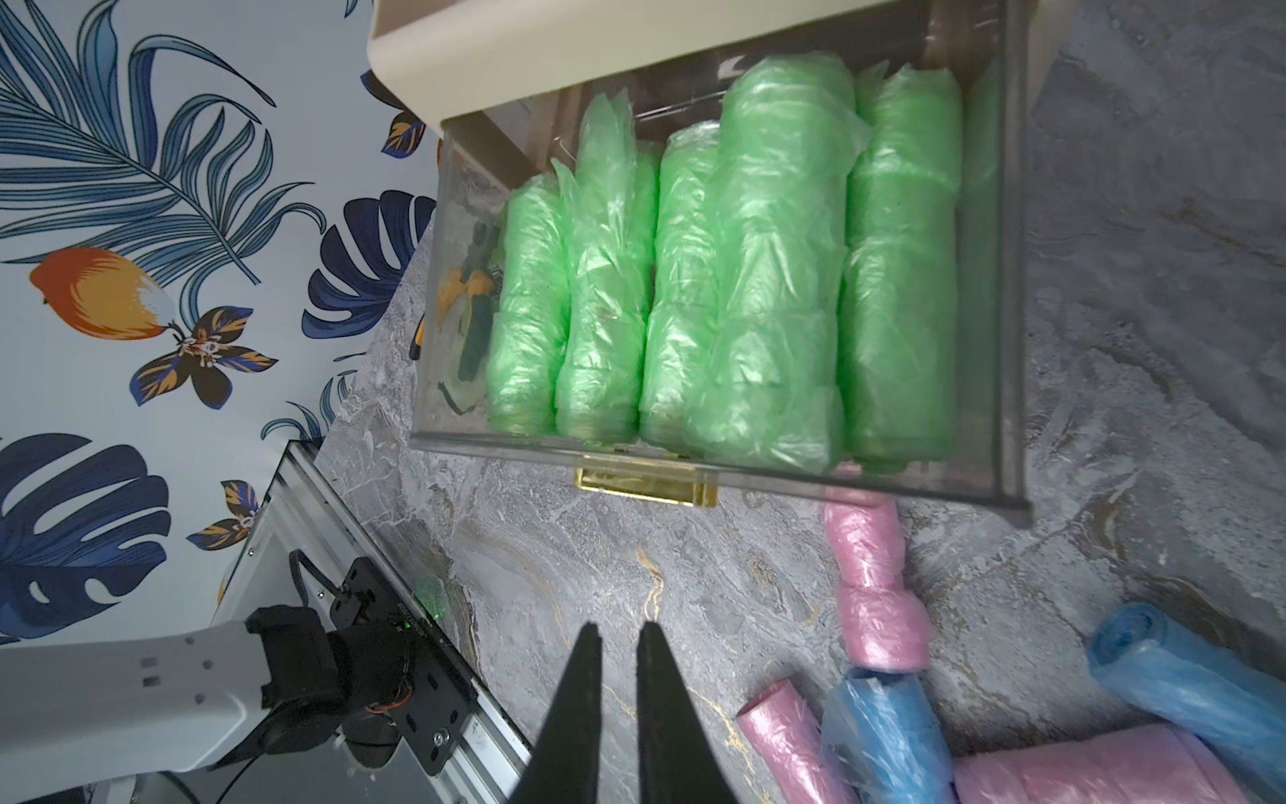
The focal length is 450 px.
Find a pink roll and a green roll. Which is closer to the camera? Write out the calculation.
Pink roll: pixel (779, 724), depth ≈ 25.7 cm
Green roll: pixel (904, 182), depth ≈ 12.2 cm
Comparison: 12.2 < 25.7
Closer to the camera: green roll
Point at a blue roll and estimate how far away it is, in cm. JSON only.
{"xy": [881, 732], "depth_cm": 23.1}
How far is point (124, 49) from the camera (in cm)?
35.4
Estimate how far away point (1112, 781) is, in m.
0.198
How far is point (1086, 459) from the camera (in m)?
0.244
